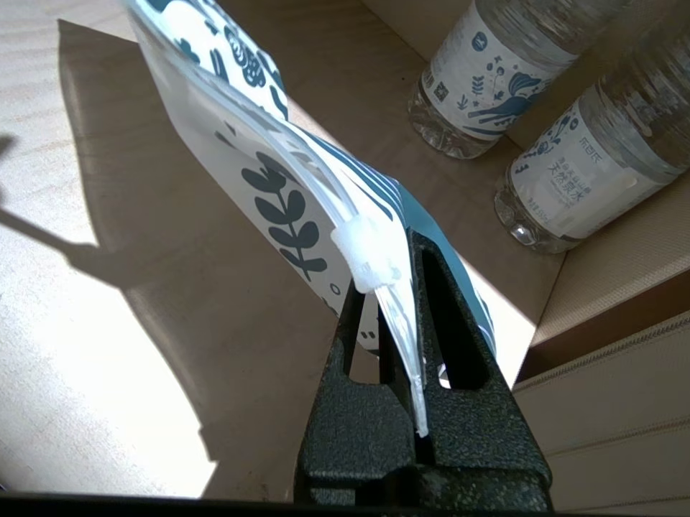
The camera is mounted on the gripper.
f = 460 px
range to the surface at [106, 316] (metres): 0.170
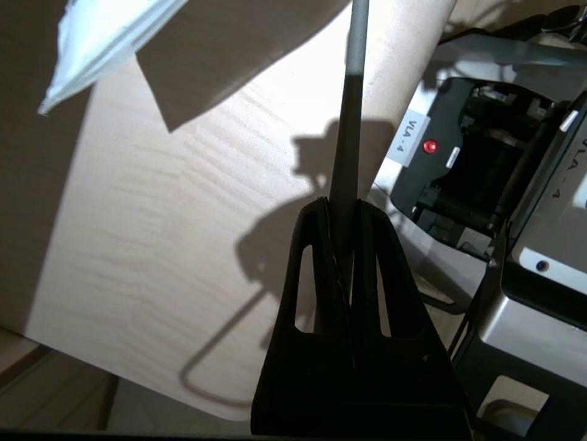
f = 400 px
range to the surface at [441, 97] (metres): 0.743
